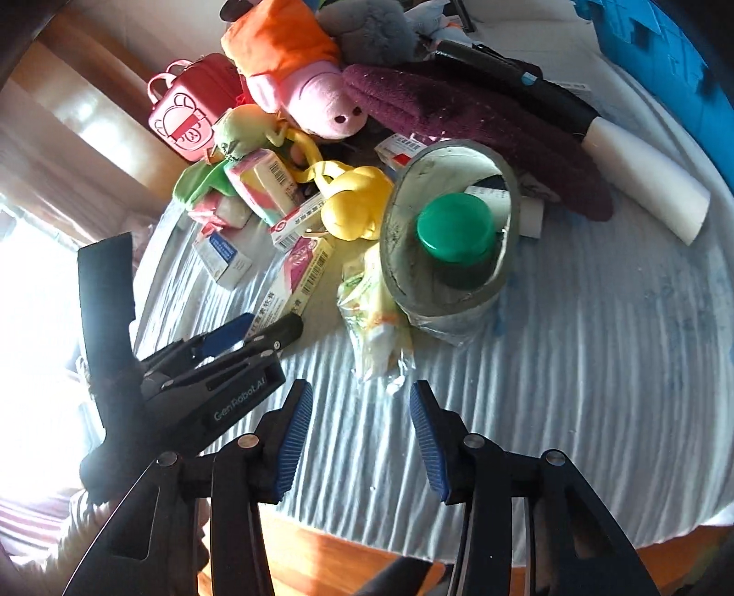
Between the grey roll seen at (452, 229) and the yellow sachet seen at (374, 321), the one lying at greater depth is the yellow sachet.
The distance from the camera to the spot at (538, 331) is 135 mm.
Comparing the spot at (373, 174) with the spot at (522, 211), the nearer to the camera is the spot at (522, 211).
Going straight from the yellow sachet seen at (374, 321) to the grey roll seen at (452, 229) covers 65 mm.
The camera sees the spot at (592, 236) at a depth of 133 mm.
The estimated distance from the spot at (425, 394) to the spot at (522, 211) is 113 mm.
